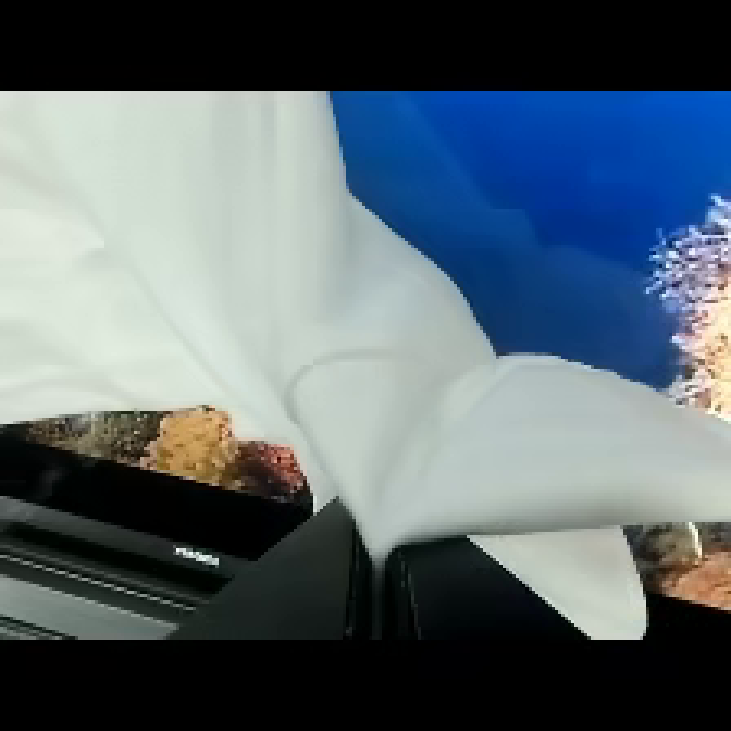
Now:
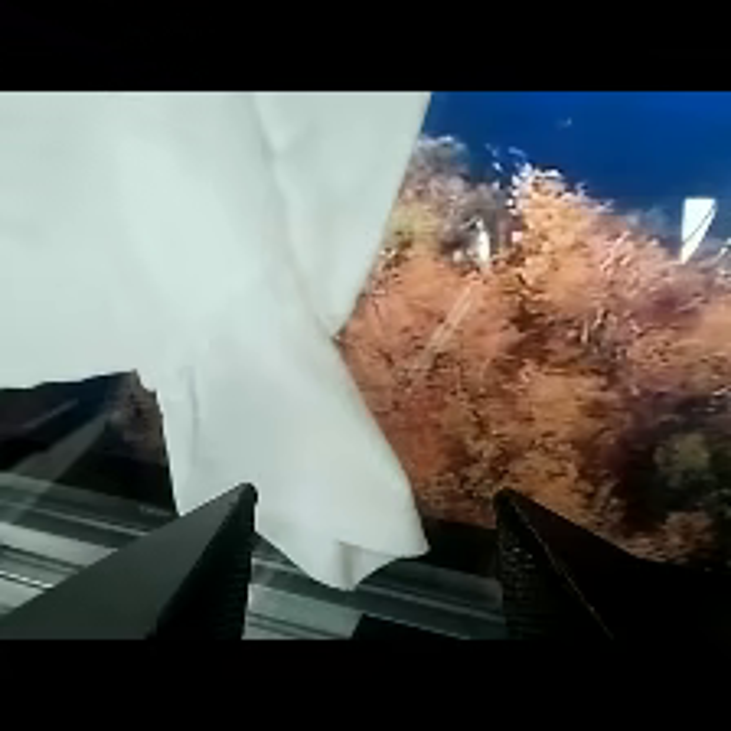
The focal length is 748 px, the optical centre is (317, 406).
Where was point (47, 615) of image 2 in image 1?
on the gripper
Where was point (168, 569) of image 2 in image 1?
on the gripper
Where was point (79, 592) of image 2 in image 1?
on the gripper
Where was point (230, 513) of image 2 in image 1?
on the gripper
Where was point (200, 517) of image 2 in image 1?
on the gripper
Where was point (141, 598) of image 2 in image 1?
on the gripper
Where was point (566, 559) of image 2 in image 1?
on the gripper
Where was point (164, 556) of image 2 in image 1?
on the gripper
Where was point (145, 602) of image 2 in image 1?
on the gripper
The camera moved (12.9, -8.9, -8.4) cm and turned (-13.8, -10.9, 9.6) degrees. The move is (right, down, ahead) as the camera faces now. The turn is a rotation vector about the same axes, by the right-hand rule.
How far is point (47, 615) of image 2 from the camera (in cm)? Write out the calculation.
Match in image 1: it moves with the camera, so can't triangulate
Depth ≈ 10.8 cm
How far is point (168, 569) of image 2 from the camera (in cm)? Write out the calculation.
Match in image 1: it moves with the camera, so can't triangulate
Depth ≈ 12.7 cm
